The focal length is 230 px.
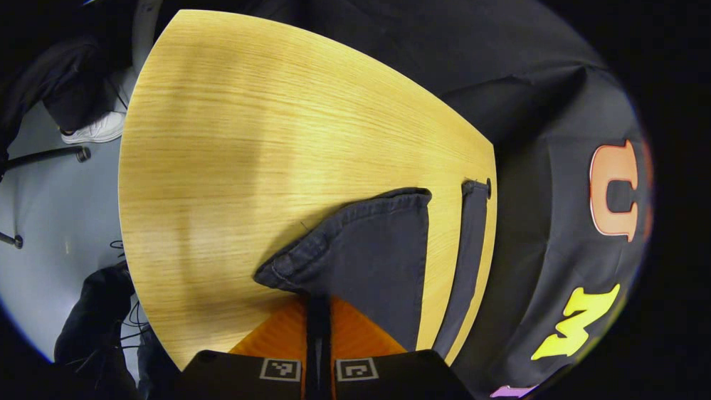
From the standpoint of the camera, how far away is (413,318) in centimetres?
21.5

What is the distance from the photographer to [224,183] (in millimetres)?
97

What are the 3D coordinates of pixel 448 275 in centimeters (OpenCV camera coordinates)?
(13.8, 12.0, 29.3)

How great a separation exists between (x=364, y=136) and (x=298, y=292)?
0.431ft

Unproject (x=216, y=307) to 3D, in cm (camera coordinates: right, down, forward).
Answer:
(-7.2, 6.6, 9.2)

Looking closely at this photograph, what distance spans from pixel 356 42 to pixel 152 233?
683 millimetres

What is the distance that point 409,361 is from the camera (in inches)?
2.53

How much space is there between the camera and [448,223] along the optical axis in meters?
0.273

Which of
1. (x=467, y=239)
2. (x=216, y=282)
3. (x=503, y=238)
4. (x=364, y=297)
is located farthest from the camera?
(x=503, y=238)

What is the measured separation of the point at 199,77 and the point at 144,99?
0.108 feet

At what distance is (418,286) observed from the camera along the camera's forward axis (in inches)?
8.38

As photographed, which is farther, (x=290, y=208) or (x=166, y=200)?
(x=290, y=208)

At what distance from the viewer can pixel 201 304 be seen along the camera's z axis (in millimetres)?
86

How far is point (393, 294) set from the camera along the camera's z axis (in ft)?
0.606

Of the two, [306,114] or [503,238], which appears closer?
[306,114]

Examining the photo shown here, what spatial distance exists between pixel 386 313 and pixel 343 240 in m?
0.098

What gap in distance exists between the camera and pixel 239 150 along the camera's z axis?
102mm

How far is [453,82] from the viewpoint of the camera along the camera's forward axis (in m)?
0.561

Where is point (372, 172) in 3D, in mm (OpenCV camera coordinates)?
(13, -23, 171)

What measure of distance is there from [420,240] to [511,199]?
49.1 cm

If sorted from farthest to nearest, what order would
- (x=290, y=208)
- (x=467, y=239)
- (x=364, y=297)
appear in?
1. (x=467, y=239)
2. (x=364, y=297)
3. (x=290, y=208)

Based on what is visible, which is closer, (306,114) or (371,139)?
(306,114)

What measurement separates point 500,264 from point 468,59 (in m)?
0.644
